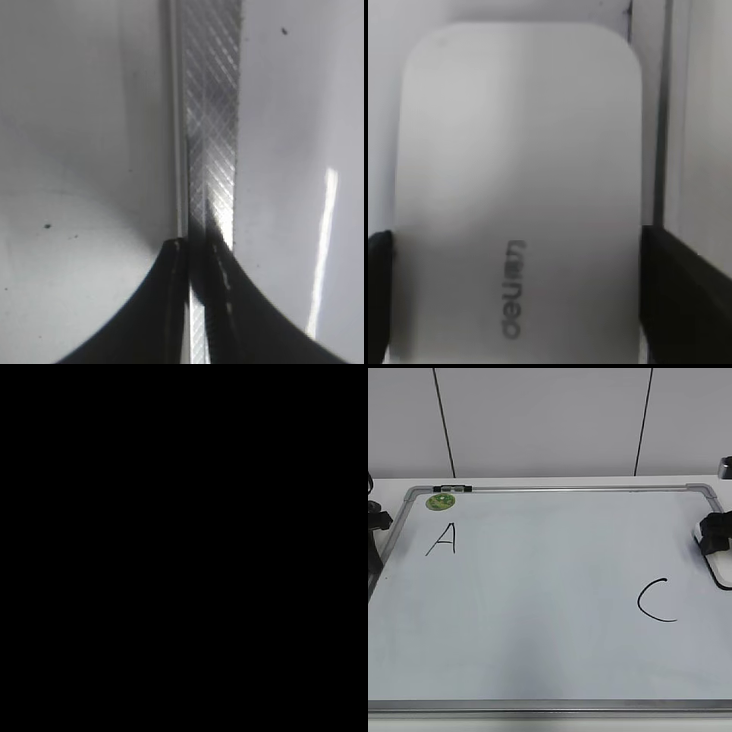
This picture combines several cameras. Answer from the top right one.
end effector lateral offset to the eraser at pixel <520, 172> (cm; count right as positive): +0.1
